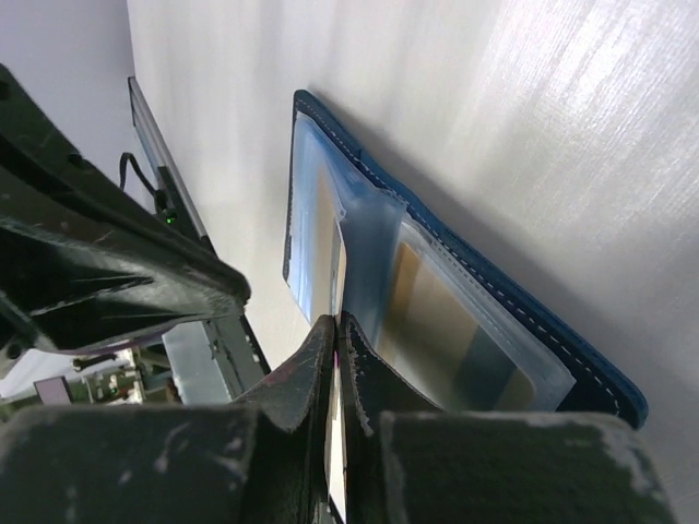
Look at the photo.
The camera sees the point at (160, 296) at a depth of 165mm.
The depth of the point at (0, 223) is 135mm.
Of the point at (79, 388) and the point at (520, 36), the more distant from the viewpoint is the point at (79, 388).
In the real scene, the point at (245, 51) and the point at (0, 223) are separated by 146mm, point to point.
